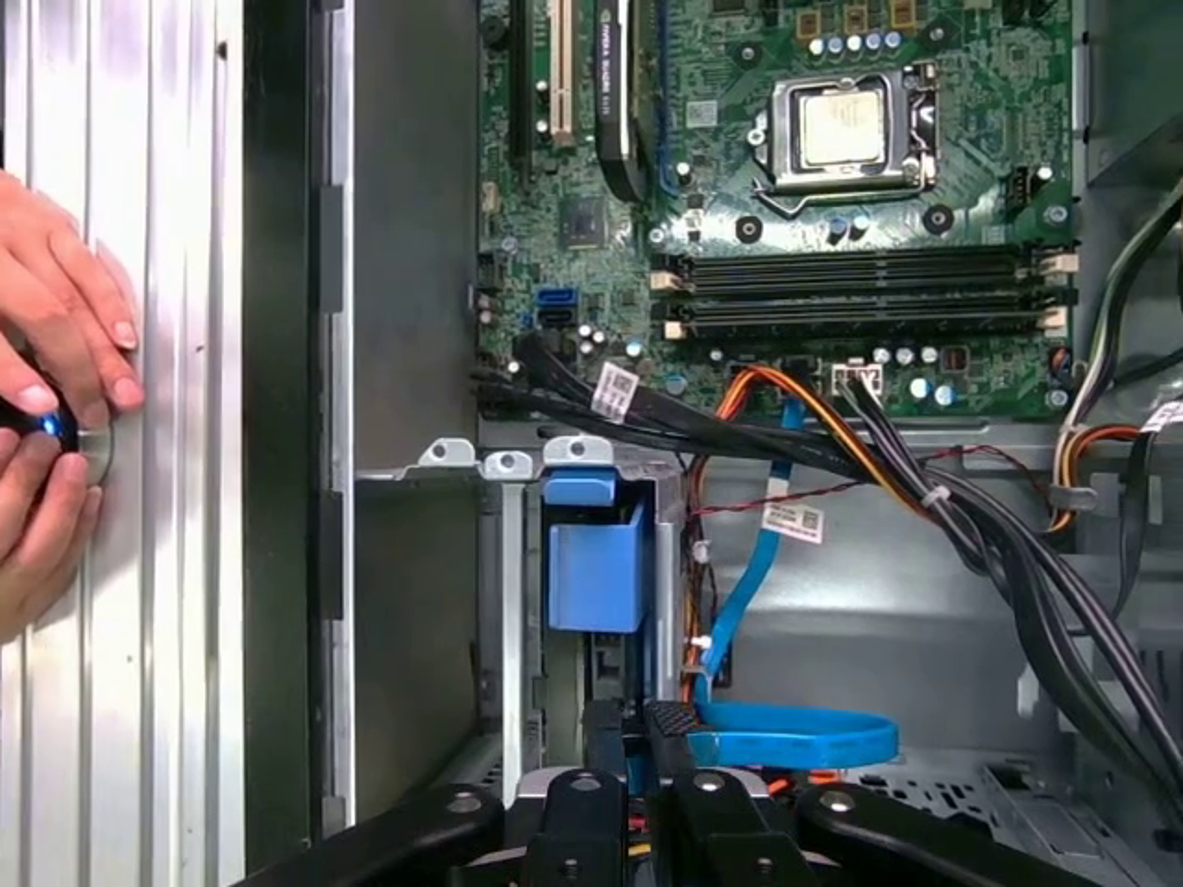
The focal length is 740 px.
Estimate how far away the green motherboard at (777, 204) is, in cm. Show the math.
True span ≈ 24.6 cm
Opposite edges: (481, 198), (1072, 210)
Apparent span = √((1072 - 481)² + (210 - 198)²) = 591 px
Depth = focal length · true span / apparent span = 740 · 24.6 / 591 = 30.8 cm
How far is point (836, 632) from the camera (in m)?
0.322
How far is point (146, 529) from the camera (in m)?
0.395
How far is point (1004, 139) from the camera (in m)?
0.293
